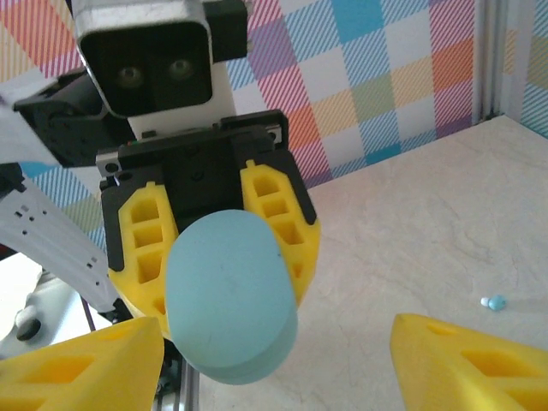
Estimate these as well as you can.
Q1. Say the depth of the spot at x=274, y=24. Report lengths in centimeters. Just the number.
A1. 60.3

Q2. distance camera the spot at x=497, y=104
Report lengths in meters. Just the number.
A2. 0.736

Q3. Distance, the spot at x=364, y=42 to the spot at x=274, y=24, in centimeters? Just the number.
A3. 17.9

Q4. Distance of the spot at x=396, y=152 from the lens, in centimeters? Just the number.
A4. 81.1

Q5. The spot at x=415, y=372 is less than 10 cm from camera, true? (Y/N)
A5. Y

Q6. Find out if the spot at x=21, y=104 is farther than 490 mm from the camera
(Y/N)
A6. N

